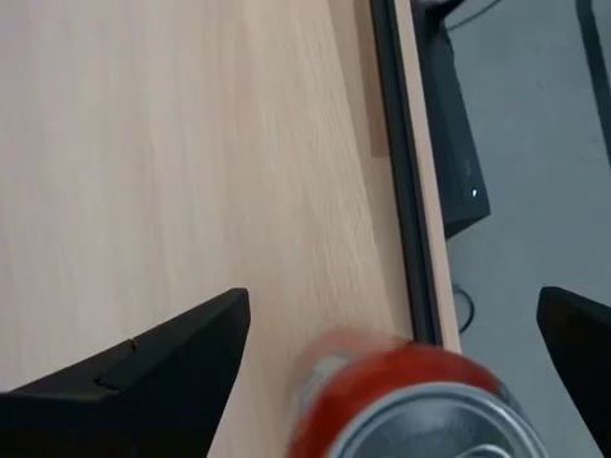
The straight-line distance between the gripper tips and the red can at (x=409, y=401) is 2.5 cm.
